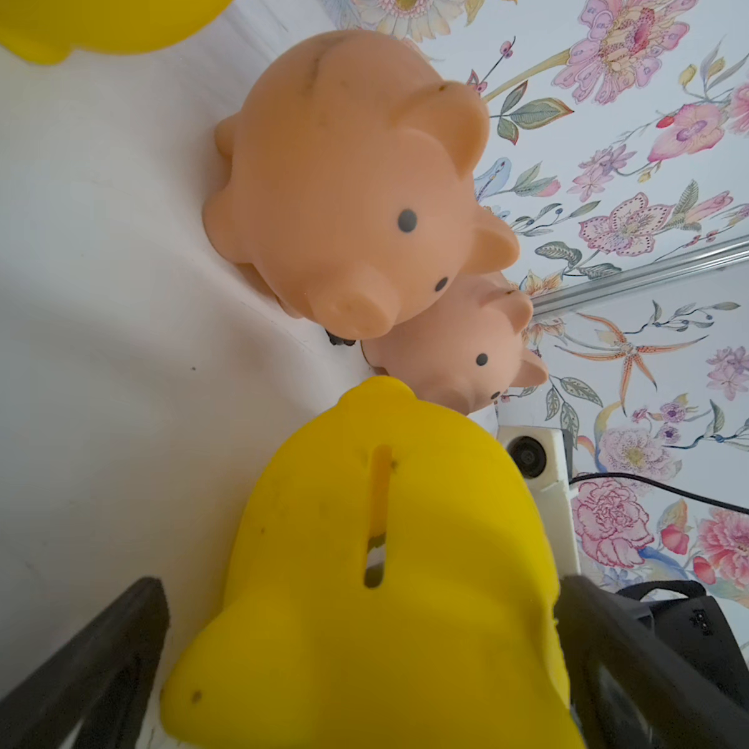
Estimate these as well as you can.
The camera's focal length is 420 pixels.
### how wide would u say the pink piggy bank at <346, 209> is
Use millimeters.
108 mm

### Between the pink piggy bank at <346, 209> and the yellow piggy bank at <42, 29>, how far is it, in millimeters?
85 mm

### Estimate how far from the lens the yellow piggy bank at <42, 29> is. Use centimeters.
10.1 cm

